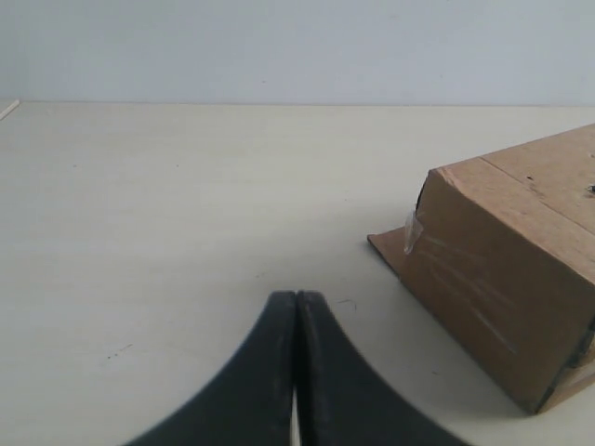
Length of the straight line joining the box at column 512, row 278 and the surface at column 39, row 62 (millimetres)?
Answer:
653 millimetres
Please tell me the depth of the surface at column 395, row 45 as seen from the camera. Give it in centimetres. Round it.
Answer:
63 centimetres
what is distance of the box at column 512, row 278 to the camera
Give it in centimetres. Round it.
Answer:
27 centimetres
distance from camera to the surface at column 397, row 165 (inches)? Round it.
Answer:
21 inches
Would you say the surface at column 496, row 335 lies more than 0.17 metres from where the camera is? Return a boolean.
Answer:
true
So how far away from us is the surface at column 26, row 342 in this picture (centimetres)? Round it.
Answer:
33 centimetres
